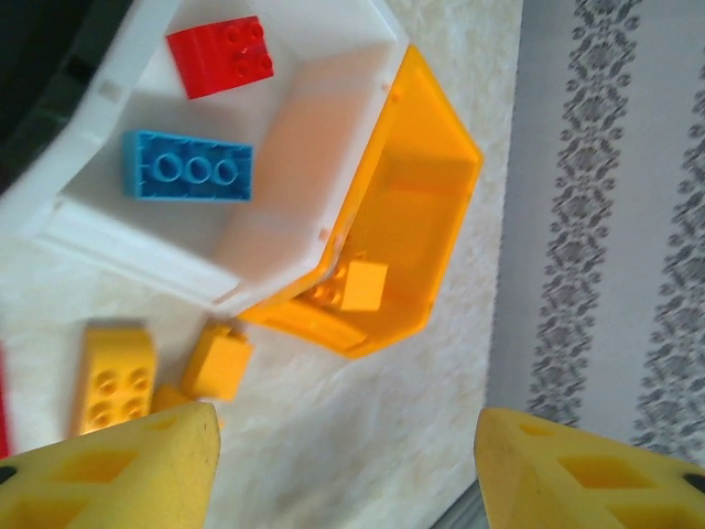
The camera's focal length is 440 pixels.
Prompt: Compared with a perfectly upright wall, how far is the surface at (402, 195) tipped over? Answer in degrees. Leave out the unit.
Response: 2

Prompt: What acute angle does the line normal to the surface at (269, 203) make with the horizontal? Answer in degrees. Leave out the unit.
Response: 1

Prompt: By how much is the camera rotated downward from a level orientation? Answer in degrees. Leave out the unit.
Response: 41

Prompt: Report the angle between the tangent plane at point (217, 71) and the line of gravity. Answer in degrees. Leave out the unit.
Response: 68

